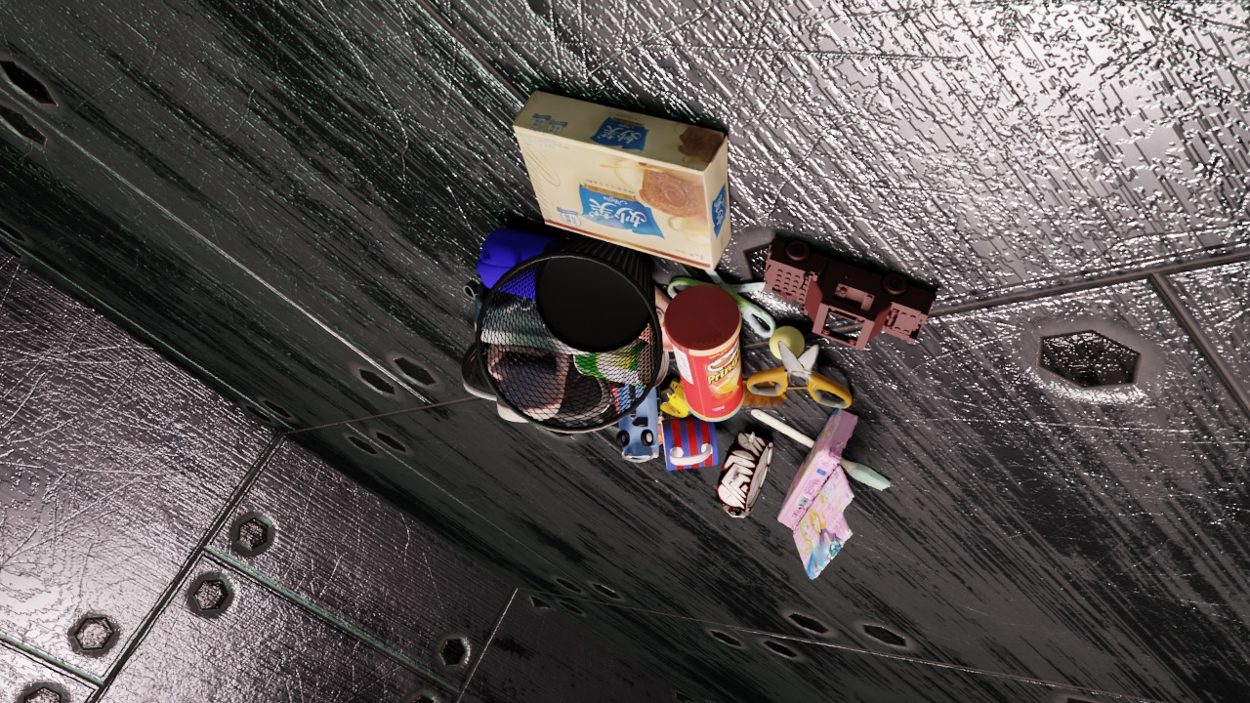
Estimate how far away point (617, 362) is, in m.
1.190
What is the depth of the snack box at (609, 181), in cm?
90.9
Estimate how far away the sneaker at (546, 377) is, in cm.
138.9
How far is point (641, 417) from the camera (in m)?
1.321
